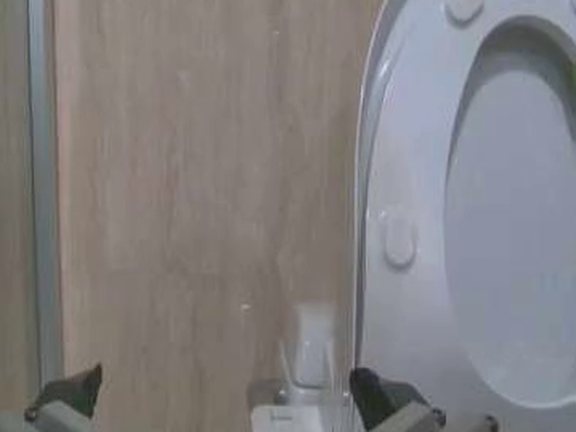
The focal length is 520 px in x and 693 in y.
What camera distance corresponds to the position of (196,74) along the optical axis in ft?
2.586

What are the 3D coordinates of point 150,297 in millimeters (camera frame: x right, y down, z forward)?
(-226, 98, 813)

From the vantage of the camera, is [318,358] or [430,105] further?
[318,358]

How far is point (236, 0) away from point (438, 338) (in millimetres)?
475

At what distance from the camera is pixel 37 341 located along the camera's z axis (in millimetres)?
632

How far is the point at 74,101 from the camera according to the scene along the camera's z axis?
2.480 ft

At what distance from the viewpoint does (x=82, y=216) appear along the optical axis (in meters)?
0.777

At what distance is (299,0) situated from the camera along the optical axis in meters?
0.807

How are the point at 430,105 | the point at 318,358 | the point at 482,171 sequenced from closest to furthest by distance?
the point at 430,105, the point at 482,171, the point at 318,358

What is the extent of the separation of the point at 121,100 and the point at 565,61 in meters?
0.582

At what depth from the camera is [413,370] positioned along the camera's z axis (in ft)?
1.789

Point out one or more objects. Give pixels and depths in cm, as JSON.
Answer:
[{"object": "raised lid", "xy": [538, 246], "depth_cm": 64.4}]

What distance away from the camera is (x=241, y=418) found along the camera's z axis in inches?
34.09

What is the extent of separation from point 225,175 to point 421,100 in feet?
1.135

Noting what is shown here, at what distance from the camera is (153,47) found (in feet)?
2.527

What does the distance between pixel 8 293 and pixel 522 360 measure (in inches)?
25.11

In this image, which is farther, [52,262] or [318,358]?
[318,358]

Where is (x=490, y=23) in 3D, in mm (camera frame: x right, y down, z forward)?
(213, -156, 595)
